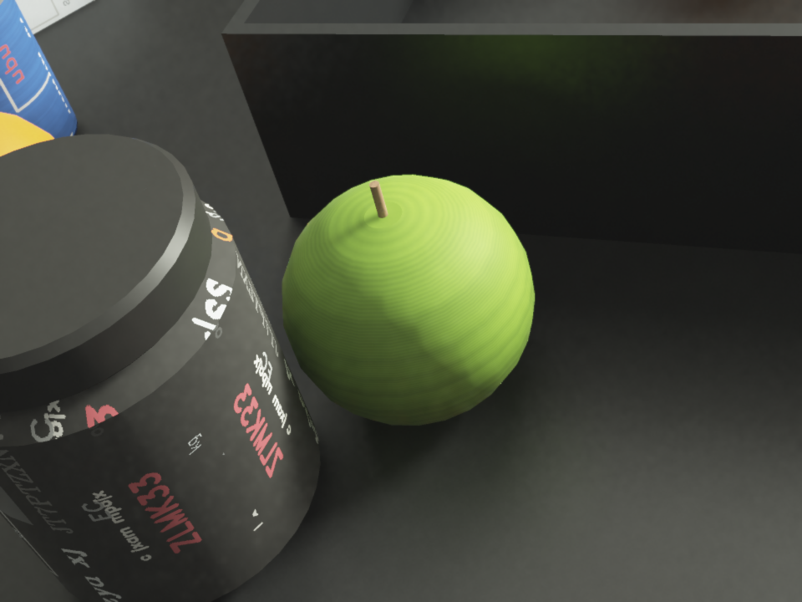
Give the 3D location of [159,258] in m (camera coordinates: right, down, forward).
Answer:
(-0.048, -0.008, 0.213)

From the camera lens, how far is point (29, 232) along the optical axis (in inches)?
8.96

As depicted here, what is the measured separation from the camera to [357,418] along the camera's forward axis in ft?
0.99

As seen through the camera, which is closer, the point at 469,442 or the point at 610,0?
the point at 469,442

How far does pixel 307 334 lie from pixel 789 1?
24.0 centimetres

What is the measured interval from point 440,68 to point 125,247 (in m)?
0.12

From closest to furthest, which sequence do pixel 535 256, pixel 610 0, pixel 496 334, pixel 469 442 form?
1. pixel 496 334
2. pixel 469 442
3. pixel 535 256
4. pixel 610 0

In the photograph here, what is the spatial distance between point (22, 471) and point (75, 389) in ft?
0.08

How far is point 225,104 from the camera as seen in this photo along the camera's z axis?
1.400 feet

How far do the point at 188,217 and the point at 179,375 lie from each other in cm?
3.3

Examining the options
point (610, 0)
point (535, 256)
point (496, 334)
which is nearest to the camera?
point (496, 334)

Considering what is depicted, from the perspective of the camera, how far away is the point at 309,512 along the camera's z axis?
285 mm

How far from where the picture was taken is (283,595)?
0.27 meters

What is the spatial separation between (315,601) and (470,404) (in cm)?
6.3

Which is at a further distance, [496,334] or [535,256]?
[535,256]

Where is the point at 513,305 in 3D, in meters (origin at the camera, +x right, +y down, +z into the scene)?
(0.028, 0.001, 0.266)

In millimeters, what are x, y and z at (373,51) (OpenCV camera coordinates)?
(-8, -71, 304)

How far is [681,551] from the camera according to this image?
0.837 ft

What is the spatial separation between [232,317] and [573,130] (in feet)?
0.40

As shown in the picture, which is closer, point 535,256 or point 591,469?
point 591,469

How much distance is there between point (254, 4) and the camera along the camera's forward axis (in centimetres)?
32.5

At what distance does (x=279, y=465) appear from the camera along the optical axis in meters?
0.26

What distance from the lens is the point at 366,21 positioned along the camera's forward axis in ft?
1.32
